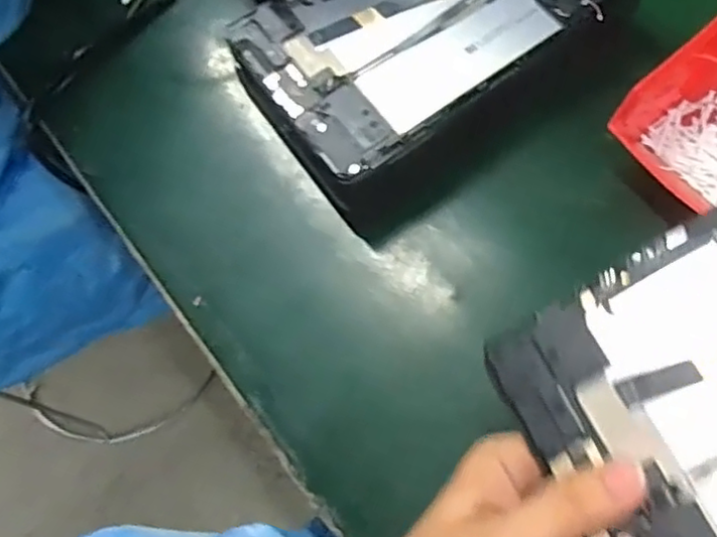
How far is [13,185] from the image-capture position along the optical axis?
0.68m

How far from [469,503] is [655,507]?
0.07 metres

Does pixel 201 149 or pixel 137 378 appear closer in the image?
pixel 201 149

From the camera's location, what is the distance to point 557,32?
0.40 meters

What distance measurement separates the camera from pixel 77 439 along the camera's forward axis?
1.29 meters

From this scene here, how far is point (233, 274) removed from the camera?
45.6 cm

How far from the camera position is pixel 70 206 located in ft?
2.29

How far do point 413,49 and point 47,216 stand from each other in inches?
16.94

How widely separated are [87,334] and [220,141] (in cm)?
43.0

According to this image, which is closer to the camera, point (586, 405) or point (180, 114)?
point (586, 405)

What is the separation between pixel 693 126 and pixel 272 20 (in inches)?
11.38

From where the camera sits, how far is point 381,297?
0.42 m

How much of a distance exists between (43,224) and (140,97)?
0.763ft

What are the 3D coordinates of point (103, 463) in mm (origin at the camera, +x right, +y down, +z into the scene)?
(-423, 335, 1288)

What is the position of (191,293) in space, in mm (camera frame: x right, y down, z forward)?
(-101, 14, 452)

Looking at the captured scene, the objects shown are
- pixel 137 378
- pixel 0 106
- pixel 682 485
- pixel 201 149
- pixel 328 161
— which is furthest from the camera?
pixel 137 378

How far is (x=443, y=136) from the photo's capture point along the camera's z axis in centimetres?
42.1

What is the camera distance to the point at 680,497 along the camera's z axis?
24.5 cm

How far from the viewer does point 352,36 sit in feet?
1.41

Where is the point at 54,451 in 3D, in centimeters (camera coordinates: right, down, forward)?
(-51.1, 31.6, 131.6)

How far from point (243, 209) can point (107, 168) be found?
111mm

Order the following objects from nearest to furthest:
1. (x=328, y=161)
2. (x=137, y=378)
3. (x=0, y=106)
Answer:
(x=328, y=161) → (x=0, y=106) → (x=137, y=378)
